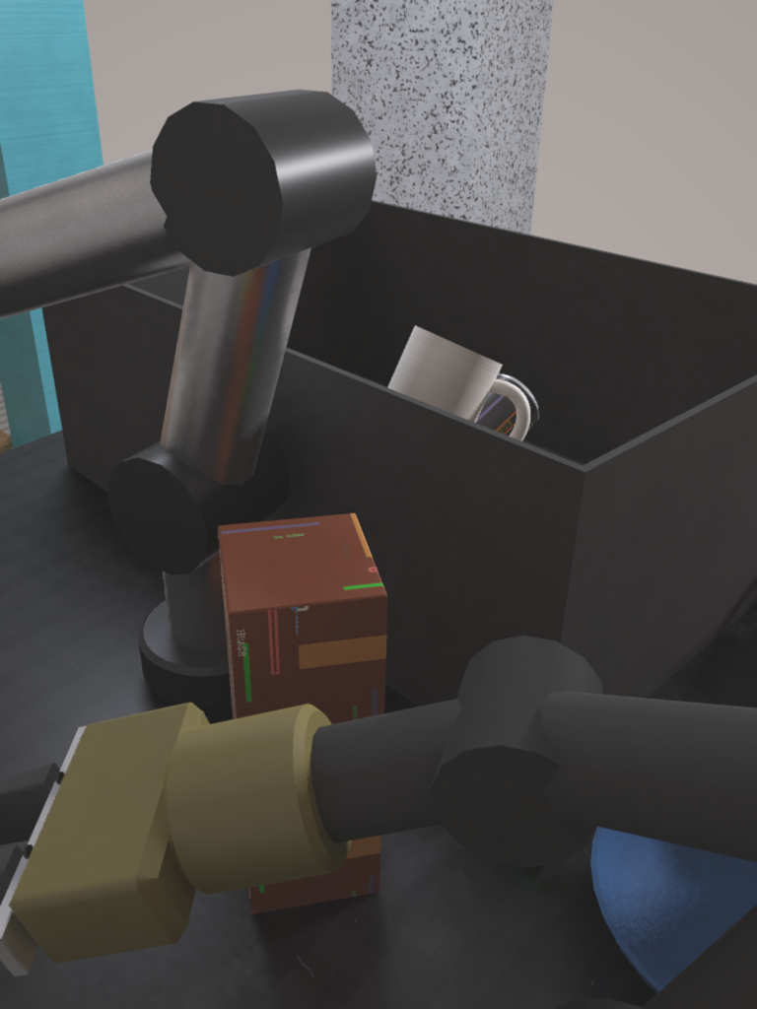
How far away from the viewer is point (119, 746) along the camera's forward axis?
0.35 meters

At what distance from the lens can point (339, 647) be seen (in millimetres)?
402

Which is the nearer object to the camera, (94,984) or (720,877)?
(94,984)

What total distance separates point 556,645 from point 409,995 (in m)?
0.23

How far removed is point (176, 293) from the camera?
938mm

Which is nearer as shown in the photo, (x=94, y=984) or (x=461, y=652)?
(x=94, y=984)

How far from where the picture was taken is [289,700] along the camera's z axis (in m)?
0.41

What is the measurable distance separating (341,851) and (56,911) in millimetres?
95

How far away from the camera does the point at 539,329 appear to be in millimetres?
929

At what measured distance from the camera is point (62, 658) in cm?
65.7

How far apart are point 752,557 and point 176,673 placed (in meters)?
0.43

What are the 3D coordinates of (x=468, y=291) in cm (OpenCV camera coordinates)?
(9.8, -23.2, 98.1)

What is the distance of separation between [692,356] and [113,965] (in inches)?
26.09

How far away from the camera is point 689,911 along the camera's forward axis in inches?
18.83

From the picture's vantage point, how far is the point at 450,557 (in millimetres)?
543

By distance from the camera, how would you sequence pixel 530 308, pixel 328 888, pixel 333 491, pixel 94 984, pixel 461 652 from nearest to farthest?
1. pixel 94 984
2. pixel 328 888
3. pixel 461 652
4. pixel 333 491
5. pixel 530 308

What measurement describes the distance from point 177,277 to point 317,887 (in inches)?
25.78

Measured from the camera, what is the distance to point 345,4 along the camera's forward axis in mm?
2767

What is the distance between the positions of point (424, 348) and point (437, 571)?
0.16m

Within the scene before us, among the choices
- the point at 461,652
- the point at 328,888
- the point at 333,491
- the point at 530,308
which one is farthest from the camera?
the point at 530,308

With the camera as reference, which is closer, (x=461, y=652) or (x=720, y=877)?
(x=720, y=877)

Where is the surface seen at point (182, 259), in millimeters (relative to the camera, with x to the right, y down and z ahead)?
(-102, -128, 473)

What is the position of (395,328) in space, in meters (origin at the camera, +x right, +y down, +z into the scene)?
(0.021, -0.211, 1.082)
